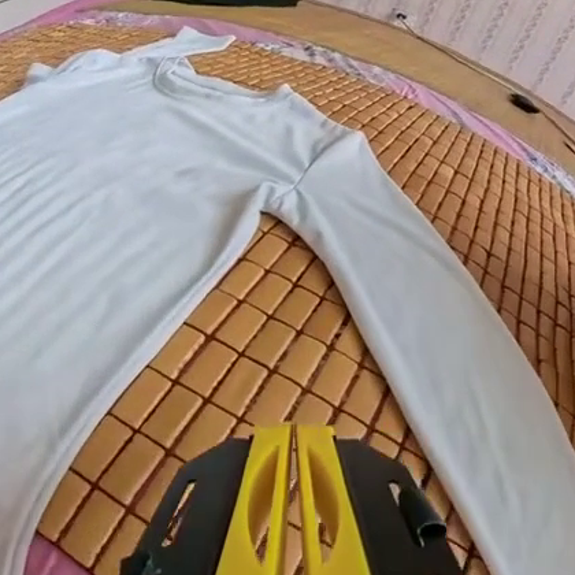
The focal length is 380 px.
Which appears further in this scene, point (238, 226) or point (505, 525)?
point (238, 226)

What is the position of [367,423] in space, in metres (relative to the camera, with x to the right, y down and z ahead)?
(0.045, 0.073, 0.199)

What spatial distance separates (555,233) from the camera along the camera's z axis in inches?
17.02

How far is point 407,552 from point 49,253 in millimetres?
280

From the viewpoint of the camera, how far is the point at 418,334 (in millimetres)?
248

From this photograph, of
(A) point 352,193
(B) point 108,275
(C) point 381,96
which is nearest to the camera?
(B) point 108,275

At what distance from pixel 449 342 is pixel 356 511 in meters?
0.20

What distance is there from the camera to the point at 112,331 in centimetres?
21.1

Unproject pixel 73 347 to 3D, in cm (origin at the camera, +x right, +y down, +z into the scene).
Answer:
(-12.3, 2.6, 20.1)

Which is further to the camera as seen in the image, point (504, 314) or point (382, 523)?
point (504, 314)

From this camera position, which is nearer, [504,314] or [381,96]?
[504,314]

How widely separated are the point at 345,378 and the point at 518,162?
55.5 centimetres

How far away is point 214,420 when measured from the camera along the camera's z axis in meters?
0.18

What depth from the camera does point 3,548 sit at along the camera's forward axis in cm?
12.3

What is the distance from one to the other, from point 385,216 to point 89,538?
317 mm

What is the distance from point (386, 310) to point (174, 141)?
263 mm

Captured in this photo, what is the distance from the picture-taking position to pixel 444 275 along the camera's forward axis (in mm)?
297

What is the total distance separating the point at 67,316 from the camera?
21.4cm

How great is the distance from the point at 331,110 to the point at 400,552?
519mm

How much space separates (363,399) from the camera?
209 millimetres

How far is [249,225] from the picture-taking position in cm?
29.2

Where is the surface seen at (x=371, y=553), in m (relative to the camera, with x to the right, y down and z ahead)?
(0.017, 0.051, 0.061)

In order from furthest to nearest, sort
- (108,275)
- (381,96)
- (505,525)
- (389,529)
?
(381,96) > (108,275) > (505,525) > (389,529)
